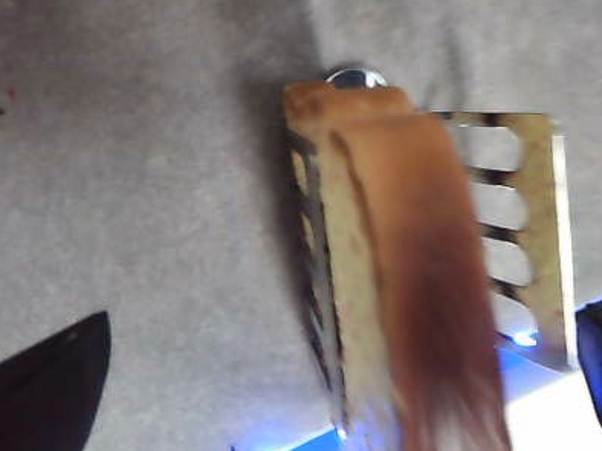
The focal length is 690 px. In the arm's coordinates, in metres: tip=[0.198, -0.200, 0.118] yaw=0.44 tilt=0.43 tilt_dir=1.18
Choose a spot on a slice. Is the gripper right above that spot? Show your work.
Slice: pixel (411, 329)
Where the gripper would land: (345, 330)
Offset right in the picture ≈ 0.000 m
Offset up in the picture ≈ 0.009 m
Picture right, in the arm's axes = (cos(yaw), sin(yaw)) = (cos(0.44), sin(0.44)) = (0.905, 0.426)
Picture up, in the arm's axes = (-sin(yaw), cos(yaw)) = (-0.426, 0.905)
Move = offset right × picture right + offset up × picture up = 0.000 × (0.905, 0.426) + 0.009 × (-0.426, 0.905) = (-0.004, 0.008) m
Goal = tip + move = (0.198, -0.200) + (-0.004, 0.008) = (0.194, -0.192) m
Distance to move = √((-0.004)² + 0.008²) = 0.009 m
Lined up (within 0.02 m)? 0.009 < 0.02, so yes
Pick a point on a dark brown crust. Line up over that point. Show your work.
Dark brown crust: pixel (417, 282)
Where the gripper would land: (345, 330)
Offset right in the picture ≈ 0.002 m
Offset up in the picture ≈ 0.016 m
Picture right, in the arm's axes = (cos(yaw), sin(yaw)) = (cos(0.44), sin(0.44)) = (0.905, 0.426)
Picture up, in the arm's axes = (-sin(yaw), cos(yaw)) = (-0.426, 0.905)
Move = offset right × picture right + offset up × picture up = 0.002 × (0.905, 0.426) + 0.016 × (-0.426, 0.905) = (-0.005, 0.015) m
Goal = tip + move = (0.198, -0.200) + (-0.005, 0.015) = (0.193, -0.185) m
Distance to move = √((-0.005)² + 0.015²) = 0.016 m
Lined up before the move (within 0.02 m)? 0.016 < 0.02, so yes
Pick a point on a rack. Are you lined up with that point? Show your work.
Rack: pixel (521, 225)
Where the gripper would land: (345, 330)
Offset right in the picture ≈ 0.087 m
Offset up in the picture ≈ 0.009 m
Picture right, in the arm's axes = (cos(yaw), sin(yaw)) = (cos(0.44), sin(0.44)) = (0.905, 0.426)
Picture up, in the arm's axes = (-sin(yaw), cos(yaw)) = (-0.426, 0.905)
Move = offset right × picture right + offset up × picture up = 0.087 × (0.905, 0.426) + 0.009 × (-0.426, 0.905) = (0.075, 0.045) m
Goal = tip + move = (0.198, -0.200) + (0.075, 0.045) = (0.273, -0.155) m
Distance to move = √(0.075² + 0.045²) = 0.087 m
Lined up (within 0.02 m)? 0.087 ≥ 0.02, so no
